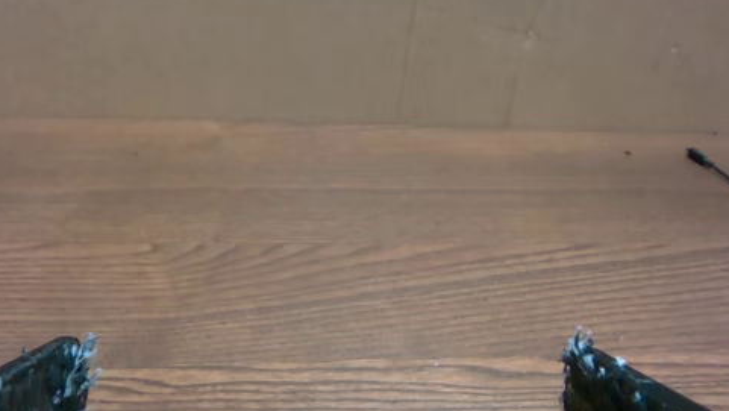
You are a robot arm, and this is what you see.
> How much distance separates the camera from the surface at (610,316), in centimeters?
36.8 centimeters
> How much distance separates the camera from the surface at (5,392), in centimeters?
7.0 centimeters
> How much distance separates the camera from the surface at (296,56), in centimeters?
57.9 centimeters
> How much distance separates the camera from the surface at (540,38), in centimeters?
60.9 centimeters
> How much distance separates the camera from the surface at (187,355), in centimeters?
29.8 centimeters
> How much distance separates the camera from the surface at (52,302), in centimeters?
32.2 centimeters
